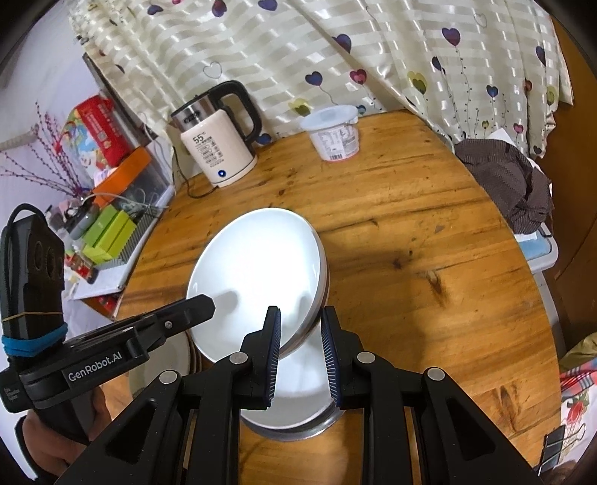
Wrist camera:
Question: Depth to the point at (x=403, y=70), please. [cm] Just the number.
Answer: 47

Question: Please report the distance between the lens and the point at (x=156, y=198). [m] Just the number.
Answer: 0.76

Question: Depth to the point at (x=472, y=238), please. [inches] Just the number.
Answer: 9

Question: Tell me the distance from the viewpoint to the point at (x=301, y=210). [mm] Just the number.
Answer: 380

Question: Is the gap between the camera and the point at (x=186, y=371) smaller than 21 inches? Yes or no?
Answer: yes

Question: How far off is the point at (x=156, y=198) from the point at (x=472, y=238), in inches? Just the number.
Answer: 37

